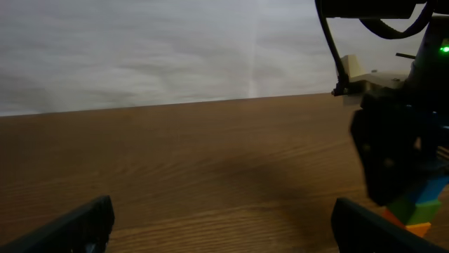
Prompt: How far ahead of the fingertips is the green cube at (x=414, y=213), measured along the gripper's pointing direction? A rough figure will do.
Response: 4 in

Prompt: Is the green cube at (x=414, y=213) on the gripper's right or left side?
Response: right

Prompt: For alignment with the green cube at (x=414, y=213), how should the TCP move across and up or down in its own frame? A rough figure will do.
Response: 7 in to the right; 4 in down

